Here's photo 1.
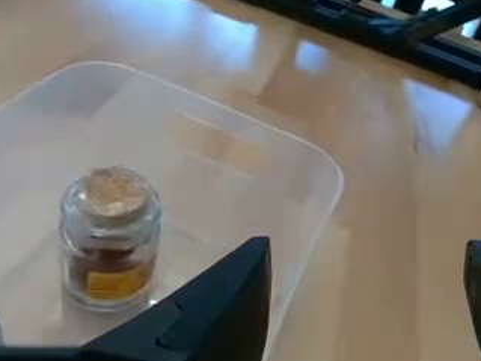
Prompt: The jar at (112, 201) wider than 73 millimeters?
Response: no

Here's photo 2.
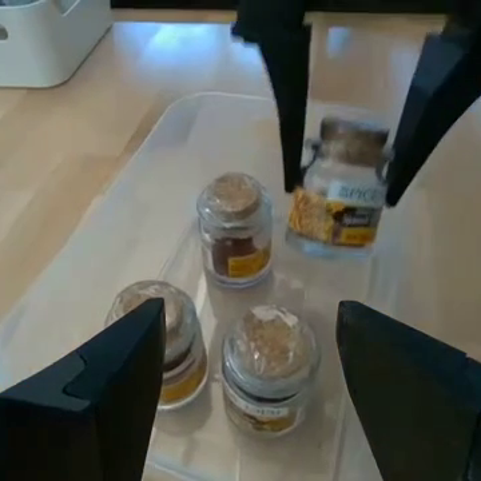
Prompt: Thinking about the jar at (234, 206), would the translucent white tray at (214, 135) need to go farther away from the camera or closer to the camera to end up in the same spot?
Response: closer

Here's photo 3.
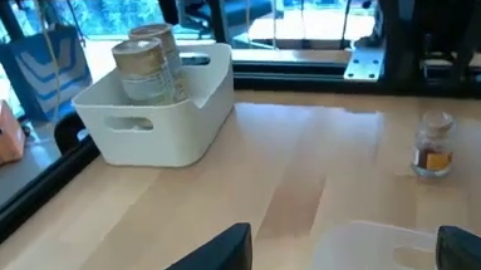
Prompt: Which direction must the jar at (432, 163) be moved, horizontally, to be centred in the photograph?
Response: left

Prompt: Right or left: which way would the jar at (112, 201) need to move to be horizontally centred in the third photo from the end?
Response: right

